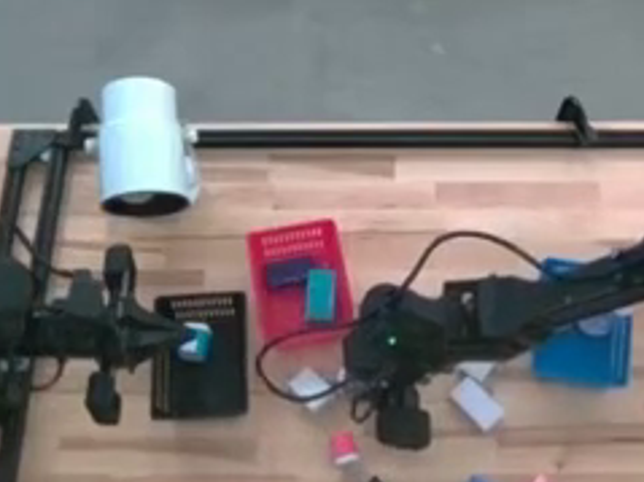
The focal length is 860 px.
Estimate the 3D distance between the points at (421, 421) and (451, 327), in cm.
15.0
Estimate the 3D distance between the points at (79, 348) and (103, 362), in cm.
2.8
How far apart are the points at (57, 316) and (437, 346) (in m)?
0.39
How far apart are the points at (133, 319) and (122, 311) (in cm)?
1.4
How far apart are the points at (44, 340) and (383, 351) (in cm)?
35.0
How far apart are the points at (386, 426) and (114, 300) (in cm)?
31.9
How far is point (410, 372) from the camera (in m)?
0.94
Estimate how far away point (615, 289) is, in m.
0.74
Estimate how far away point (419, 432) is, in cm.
94.0
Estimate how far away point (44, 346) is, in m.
0.87
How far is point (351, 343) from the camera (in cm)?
91.9
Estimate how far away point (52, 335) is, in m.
0.86
